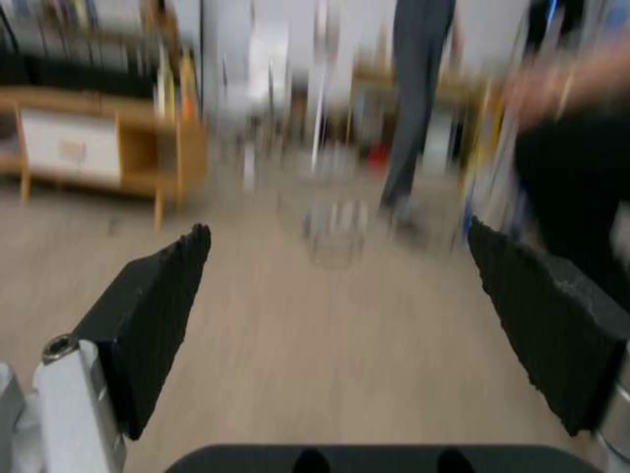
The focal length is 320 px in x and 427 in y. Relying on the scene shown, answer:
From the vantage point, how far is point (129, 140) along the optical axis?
1463 millimetres

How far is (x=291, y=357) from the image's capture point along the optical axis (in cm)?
88.5

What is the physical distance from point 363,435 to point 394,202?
1.504 metres

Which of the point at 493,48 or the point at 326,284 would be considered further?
the point at 493,48

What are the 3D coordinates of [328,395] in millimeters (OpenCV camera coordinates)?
(29, 299, 789)

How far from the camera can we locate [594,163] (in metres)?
0.626

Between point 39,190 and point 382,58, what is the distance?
114.00 inches

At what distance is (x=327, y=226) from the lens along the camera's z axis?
5.708 ft

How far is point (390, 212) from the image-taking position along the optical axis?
2079mm

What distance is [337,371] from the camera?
861 millimetres

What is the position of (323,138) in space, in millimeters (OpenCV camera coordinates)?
(72, -738, 3256)

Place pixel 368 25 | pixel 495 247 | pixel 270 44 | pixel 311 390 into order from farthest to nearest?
1. pixel 368 25
2. pixel 270 44
3. pixel 311 390
4. pixel 495 247

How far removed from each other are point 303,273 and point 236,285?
0.272 metres

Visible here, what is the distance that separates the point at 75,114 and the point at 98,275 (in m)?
0.652

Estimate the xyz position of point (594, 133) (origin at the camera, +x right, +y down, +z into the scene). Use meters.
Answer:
(0.540, -0.148, 0.622)

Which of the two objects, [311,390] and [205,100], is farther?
[205,100]

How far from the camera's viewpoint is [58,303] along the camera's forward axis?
96.0 centimetres

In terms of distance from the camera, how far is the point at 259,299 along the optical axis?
3.586 feet

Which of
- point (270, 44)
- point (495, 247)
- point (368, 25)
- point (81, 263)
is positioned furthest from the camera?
point (368, 25)

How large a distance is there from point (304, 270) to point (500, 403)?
744mm

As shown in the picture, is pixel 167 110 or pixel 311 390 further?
pixel 167 110

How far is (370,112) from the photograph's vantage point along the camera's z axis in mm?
3458

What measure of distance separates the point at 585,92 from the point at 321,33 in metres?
2.076
